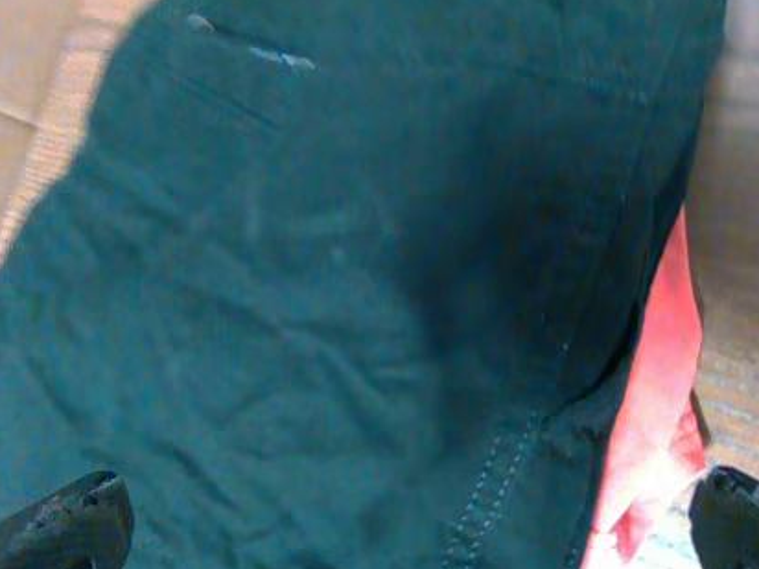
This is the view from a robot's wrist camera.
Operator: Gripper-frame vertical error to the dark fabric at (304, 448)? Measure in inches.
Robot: down 2.1
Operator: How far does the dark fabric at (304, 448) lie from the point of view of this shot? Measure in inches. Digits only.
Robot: 7.3
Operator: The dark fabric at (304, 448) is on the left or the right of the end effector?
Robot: left
